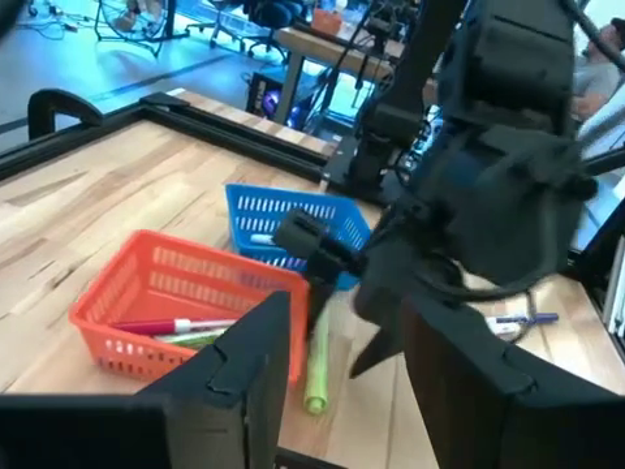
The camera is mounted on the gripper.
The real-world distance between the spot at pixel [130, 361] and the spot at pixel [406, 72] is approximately 448 mm.
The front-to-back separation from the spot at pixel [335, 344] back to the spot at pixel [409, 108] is 174 mm.
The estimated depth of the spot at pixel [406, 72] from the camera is 528 mm.
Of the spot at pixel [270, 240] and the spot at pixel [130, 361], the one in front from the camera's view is the spot at pixel [130, 361].
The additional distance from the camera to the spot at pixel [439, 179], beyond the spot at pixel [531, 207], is 33 mm.
